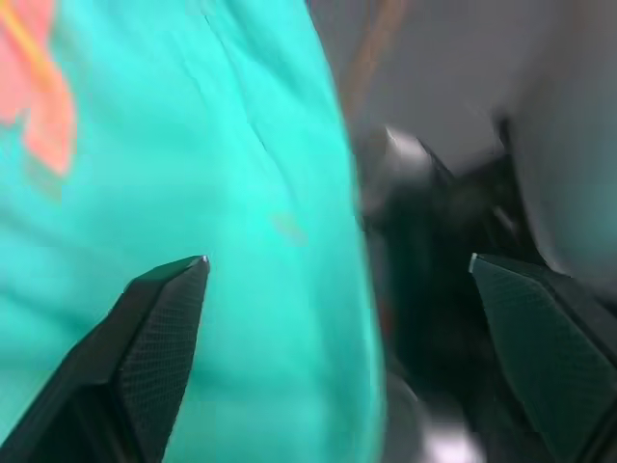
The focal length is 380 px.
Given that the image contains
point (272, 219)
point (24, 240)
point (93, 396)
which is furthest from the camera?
point (272, 219)

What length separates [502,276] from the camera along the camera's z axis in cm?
9.2

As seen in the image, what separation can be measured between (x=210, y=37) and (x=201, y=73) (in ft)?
0.078

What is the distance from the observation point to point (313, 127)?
17.3cm

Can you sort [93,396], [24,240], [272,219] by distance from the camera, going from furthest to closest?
[272,219], [24,240], [93,396]

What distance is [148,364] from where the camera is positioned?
68 millimetres

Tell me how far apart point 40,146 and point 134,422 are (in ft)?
0.348

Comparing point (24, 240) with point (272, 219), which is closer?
point (24, 240)

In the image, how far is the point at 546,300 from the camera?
7.6cm

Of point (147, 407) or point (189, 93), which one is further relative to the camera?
point (189, 93)

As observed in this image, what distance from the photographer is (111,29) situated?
0.507 feet

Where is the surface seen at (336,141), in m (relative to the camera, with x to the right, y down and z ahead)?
(0.013, -0.041, 0.171)

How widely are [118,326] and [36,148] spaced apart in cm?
9.2

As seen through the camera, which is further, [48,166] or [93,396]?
[48,166]

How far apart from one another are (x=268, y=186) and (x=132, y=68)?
0.243 feet

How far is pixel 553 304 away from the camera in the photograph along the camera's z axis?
7.4 centimetres

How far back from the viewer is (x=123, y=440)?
63 mm

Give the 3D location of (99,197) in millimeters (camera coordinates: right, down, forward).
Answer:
(-70, -12, 128)

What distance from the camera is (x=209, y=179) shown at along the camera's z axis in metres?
0.151

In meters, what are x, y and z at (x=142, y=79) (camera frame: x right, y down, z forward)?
(-0.069, -0.064, 0.156)

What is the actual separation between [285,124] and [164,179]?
0.061 meters

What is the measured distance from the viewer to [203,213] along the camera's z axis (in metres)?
0.143

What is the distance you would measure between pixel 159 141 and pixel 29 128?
0.137 ft
